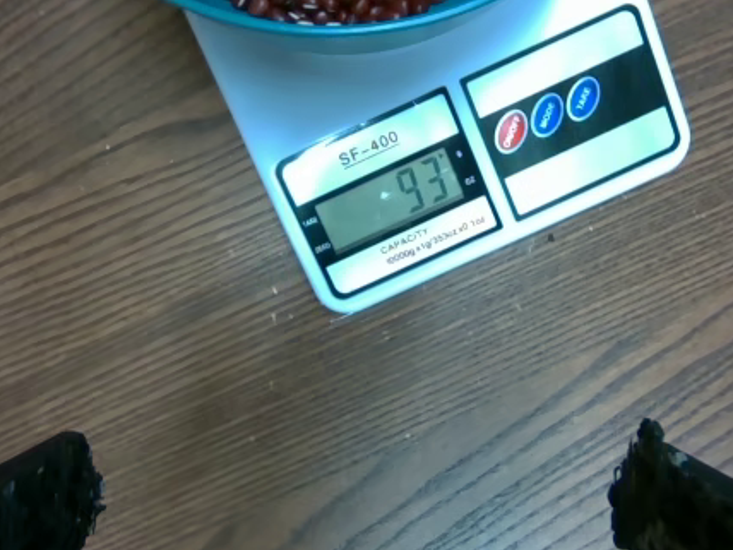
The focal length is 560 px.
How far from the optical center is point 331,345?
0.742 feet

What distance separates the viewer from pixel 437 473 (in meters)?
0.230

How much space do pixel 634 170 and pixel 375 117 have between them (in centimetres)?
9.8

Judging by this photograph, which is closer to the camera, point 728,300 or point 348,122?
point 348,122

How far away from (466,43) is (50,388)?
21.1cm

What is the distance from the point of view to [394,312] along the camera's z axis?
0.225 meters

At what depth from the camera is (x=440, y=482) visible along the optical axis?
230 millimetres

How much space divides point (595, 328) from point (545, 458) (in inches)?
2.26

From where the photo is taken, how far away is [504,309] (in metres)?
0.225

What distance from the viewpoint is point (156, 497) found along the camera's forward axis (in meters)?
0.231

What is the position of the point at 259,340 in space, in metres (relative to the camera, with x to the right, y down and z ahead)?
(-0.043, 0.026, 0.226)

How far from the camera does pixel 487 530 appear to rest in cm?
23.1

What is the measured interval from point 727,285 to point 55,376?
0.276 metres

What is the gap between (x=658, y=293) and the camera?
0.734 ft

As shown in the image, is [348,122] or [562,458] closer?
[348,122]

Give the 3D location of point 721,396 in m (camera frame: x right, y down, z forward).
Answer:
(0.146, 0.050, 0.227)

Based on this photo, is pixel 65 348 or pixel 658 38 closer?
pixel 658 38

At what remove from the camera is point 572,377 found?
0.226 metres

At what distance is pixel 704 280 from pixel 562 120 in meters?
0.090

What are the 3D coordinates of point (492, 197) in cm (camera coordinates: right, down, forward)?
(4.7, -2.9, 20.5)

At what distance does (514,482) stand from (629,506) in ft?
0.459
